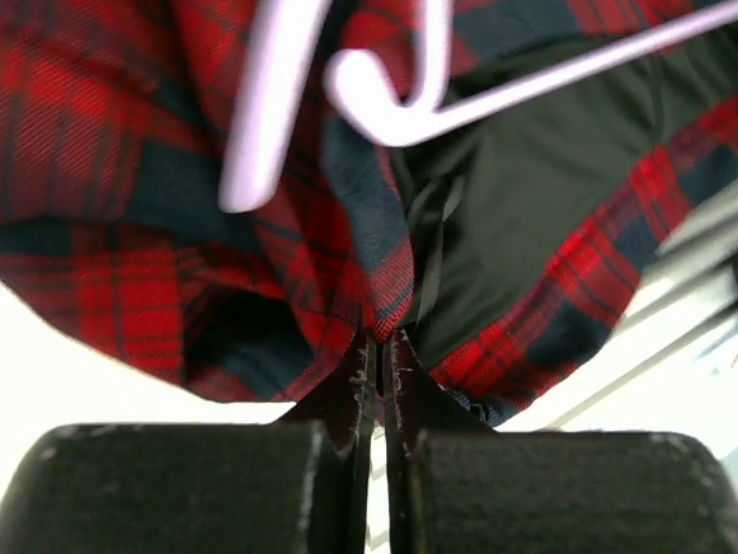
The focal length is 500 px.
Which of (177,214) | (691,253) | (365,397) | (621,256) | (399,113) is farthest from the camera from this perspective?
(691,253)

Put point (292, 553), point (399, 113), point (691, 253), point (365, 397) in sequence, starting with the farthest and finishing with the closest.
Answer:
point (691, 253) > point (399, 113) > point (365, 397) > point (292, 553)

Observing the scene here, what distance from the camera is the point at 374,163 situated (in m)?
0.14

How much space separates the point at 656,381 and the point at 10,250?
32.5 centimetres

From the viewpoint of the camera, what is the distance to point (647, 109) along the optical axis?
0.25 meters

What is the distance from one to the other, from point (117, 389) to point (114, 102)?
0.342 ft

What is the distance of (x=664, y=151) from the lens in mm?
264

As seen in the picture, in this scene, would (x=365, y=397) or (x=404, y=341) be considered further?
(x=404, y=341)

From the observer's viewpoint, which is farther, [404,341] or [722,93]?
[722,93]

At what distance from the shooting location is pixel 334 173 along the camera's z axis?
13.7 centimetres

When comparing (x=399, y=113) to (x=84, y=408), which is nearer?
(x=399, y=113)

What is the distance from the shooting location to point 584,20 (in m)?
0.17

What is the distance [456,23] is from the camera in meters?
0.15

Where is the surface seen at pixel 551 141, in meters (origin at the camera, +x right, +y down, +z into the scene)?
(0.085, -0.063, 0.227)

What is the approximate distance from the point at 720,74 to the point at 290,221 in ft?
0.86

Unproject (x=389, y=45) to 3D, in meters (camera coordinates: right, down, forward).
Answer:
(0.005, -0.060, 0.127)

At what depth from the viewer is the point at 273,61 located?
10.2 cm

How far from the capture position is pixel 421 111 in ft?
0.43

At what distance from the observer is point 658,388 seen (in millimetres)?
295

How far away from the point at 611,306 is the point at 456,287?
0.10 metres

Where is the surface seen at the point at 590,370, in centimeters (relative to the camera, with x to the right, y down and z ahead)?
(12.5, 5.3, 27.4)

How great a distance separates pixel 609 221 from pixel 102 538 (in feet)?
0.88

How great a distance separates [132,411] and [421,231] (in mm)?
129
